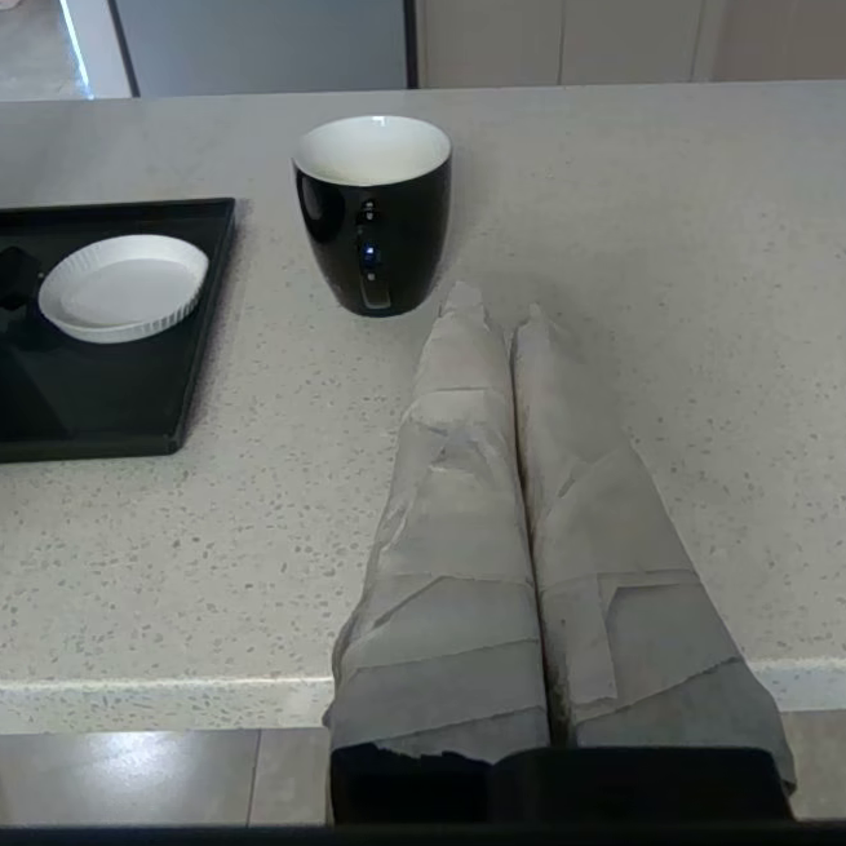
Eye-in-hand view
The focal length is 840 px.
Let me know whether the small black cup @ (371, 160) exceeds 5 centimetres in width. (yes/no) Yes.
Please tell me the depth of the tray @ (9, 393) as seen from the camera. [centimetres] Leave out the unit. 45.0
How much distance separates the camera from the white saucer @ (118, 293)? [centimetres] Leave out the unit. 51.6
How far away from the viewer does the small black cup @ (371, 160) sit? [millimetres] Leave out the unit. 502
